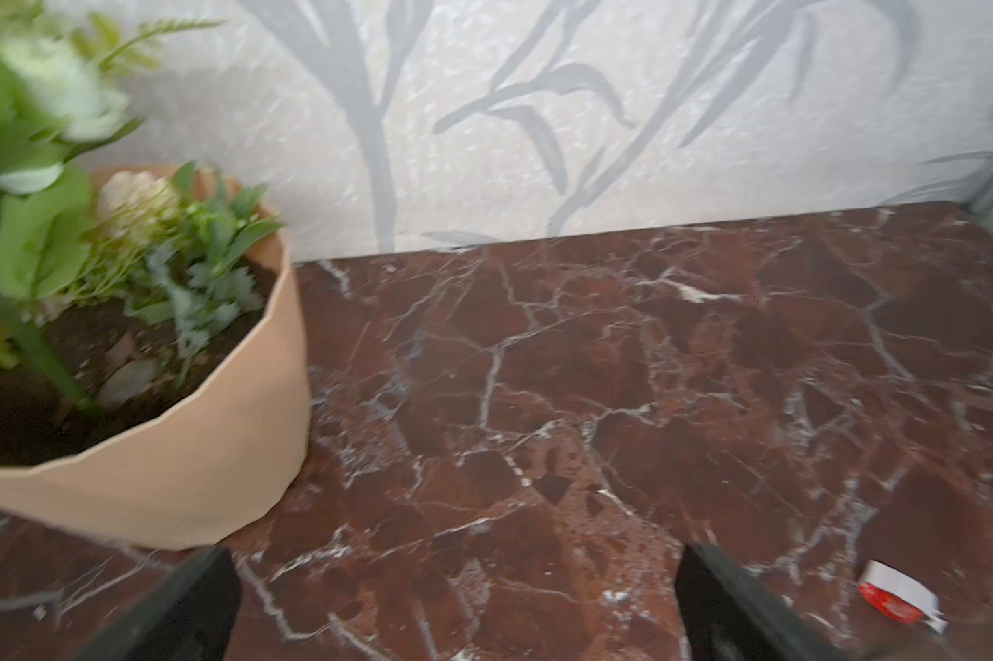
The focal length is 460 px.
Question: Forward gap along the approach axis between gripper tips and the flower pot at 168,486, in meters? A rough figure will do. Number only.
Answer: 0.10

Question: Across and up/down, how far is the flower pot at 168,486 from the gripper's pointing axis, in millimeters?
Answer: left 142, then down 87

